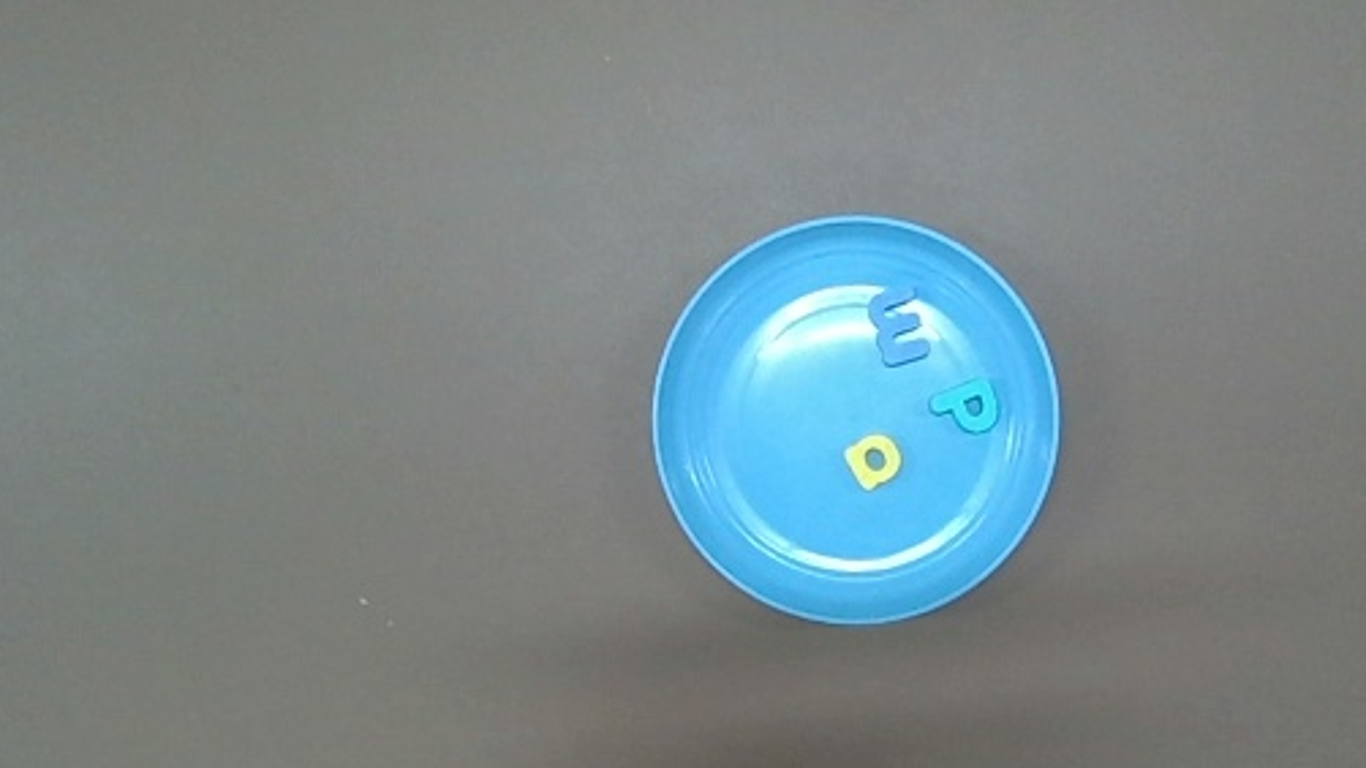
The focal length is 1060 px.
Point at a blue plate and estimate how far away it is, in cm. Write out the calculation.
Location: (858, 393)
Opposite edges: (654, 420), (1057, 420)
Size in pixels = 1057 - 654 = 403 px
Physical size ≈ 19.6 cm
Distance from the camera = focal length × physical size / size in pixels = 1060 × 19.6 / 403 = 51.6 cm
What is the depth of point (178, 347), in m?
0.533
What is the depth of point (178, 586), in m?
0.551
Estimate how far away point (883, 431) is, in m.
0.530
